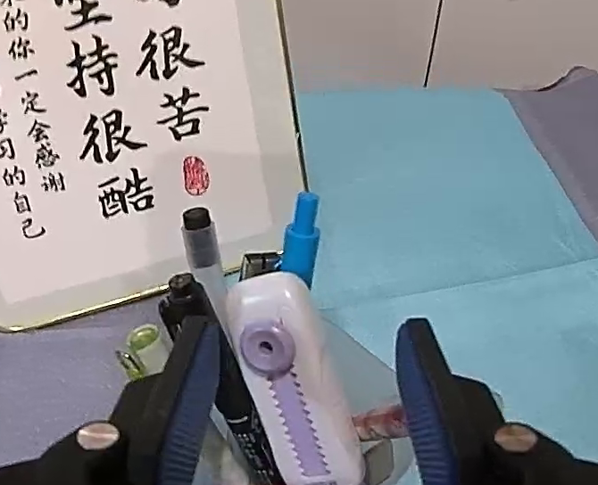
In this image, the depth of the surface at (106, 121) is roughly 9.4 inches.
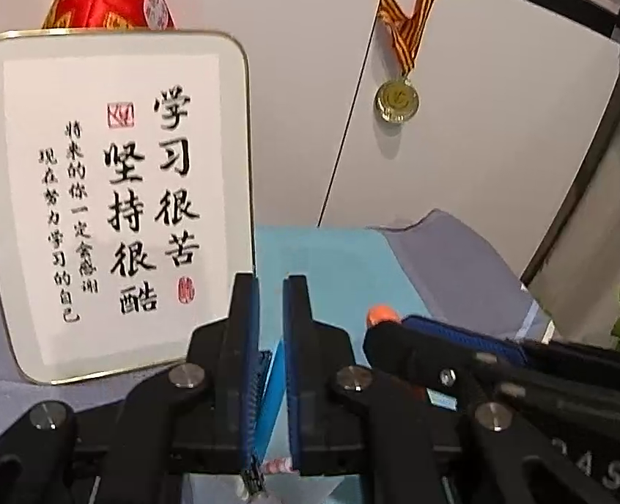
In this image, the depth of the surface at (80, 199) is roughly 10.2 inches.
